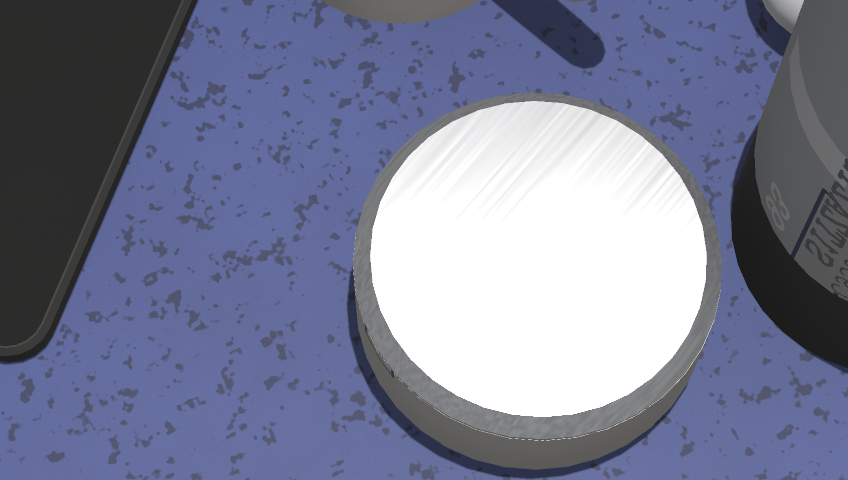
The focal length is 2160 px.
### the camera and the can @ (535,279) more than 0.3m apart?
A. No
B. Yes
B. Yes

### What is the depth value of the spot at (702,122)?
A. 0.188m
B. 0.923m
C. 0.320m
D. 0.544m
D. 0.544m

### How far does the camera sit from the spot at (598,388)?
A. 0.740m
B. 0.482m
B. 0.482m

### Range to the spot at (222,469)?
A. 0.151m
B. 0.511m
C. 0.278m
B. 0.511m

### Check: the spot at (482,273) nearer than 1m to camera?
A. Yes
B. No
A. Yes

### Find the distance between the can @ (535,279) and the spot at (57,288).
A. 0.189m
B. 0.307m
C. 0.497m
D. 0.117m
D. 0.117m

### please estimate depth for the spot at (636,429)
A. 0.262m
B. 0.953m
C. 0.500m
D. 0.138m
C. 0.500m

